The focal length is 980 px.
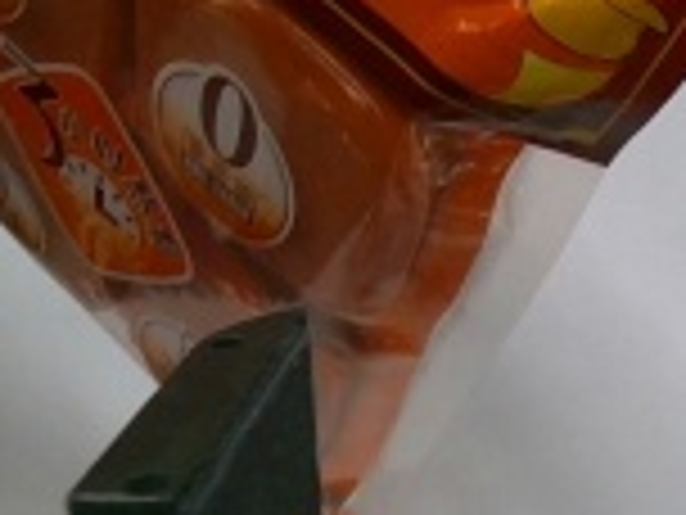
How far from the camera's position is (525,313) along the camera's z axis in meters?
0.361

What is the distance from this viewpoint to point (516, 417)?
323 mm

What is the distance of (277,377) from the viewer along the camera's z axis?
9.1 centimetres

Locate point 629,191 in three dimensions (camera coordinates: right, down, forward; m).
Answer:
(0.124, -0.029, 0.414)

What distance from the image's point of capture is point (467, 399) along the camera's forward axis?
331 mm

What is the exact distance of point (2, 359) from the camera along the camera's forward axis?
14.48 inches

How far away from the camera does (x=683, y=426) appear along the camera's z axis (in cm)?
31.2

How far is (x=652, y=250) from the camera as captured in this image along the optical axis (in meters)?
0.383

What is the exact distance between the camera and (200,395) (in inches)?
3.45

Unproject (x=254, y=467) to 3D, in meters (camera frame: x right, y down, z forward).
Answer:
(-0.007, 0.017, 0.083)

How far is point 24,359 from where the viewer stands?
1.203 ft
